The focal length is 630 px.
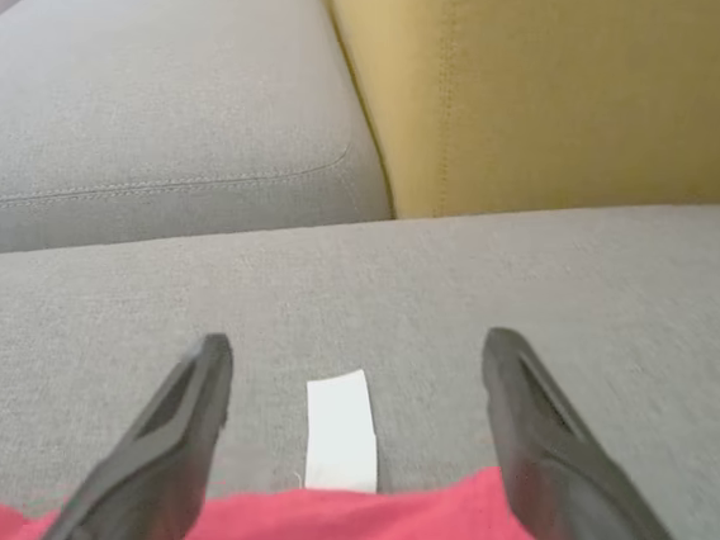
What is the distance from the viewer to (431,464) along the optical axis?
232mm

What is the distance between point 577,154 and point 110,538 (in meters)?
0.487

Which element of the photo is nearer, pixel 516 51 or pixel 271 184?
pixel 516 51

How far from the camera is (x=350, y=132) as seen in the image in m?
0.621

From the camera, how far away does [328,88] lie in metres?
0.699

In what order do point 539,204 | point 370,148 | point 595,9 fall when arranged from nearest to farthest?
point 595,9 → point 539,204 → point 370,148

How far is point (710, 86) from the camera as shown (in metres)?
0.475

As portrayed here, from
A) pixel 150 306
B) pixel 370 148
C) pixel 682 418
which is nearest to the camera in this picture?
pixel 682 418

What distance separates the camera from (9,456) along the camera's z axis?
0.772ft

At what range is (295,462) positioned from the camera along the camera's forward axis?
0.762 feet

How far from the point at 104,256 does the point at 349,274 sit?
15.3 cm

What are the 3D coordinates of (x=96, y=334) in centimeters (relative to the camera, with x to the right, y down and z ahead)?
(-12.8, 3.1, 30.1)

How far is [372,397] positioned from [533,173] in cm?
30.7

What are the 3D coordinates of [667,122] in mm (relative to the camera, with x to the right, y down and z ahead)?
(236, -114, 489)

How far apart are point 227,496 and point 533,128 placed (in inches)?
14.65

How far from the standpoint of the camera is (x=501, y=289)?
0.331 meters

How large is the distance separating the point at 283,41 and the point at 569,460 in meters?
0.796

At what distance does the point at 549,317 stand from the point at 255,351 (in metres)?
0.144

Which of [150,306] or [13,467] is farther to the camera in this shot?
[150,306]

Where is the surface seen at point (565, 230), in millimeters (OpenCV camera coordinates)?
(129, -25, 397)

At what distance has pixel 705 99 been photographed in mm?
481

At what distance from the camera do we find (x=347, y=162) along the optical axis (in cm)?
58.8

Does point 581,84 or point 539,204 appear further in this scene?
point 539,204
